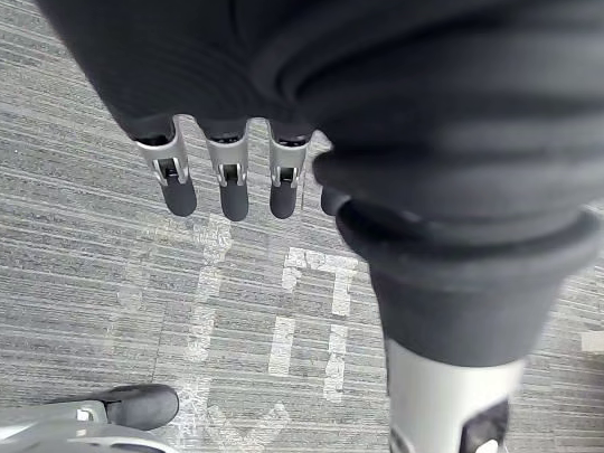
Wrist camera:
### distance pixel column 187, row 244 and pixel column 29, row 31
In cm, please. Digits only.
49.5

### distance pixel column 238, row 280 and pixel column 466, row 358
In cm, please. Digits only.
61.6

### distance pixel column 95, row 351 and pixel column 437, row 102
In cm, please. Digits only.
65.2

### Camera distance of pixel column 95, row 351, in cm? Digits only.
54.7

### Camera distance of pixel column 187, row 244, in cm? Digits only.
64.0

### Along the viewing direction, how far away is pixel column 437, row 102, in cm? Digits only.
4.9

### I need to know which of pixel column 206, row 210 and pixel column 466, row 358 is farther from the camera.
pixel column 206, row 210

